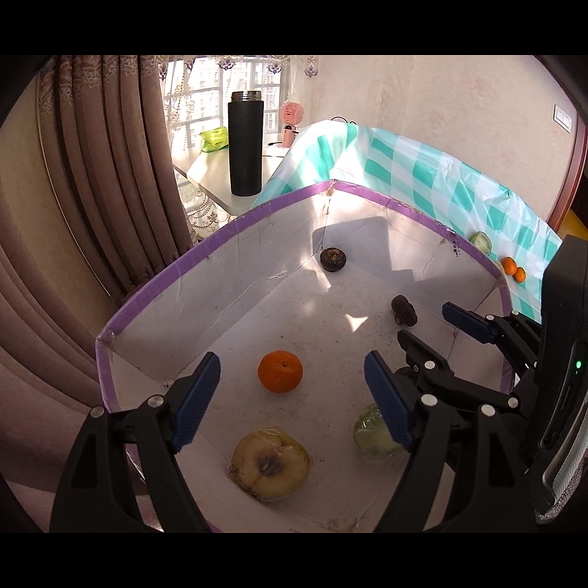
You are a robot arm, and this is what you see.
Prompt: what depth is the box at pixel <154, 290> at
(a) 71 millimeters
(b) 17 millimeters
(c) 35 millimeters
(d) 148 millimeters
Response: d

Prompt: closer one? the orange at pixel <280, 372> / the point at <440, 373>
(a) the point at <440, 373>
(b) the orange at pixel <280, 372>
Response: a

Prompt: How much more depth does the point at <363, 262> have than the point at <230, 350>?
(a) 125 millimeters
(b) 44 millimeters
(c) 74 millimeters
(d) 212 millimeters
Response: c

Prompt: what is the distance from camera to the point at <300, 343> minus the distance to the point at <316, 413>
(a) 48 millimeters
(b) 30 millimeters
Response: a

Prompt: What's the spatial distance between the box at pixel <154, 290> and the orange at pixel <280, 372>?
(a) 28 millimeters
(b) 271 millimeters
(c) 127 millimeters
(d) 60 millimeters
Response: c

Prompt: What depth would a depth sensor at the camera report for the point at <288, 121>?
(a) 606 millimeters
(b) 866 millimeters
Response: a

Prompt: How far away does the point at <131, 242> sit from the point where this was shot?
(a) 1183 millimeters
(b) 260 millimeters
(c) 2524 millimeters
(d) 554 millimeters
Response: d

